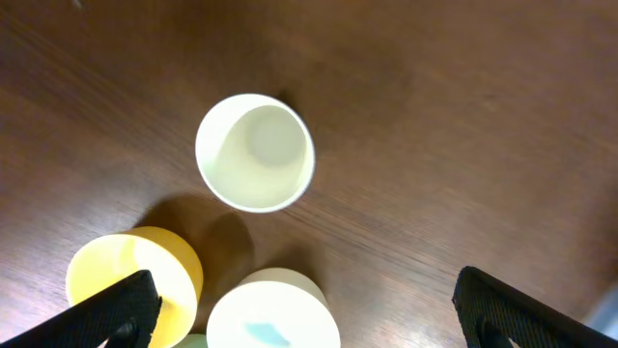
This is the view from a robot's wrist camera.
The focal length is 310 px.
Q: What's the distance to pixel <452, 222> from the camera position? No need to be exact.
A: 11 in.
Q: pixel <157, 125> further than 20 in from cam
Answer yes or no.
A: No.
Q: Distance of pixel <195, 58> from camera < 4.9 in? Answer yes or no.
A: No.
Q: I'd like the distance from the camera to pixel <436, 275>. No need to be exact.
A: 12 in.
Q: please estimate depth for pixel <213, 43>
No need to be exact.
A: 10 in.
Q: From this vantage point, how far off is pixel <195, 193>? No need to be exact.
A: 12 in.
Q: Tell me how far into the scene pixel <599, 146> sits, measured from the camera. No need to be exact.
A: 10 in.
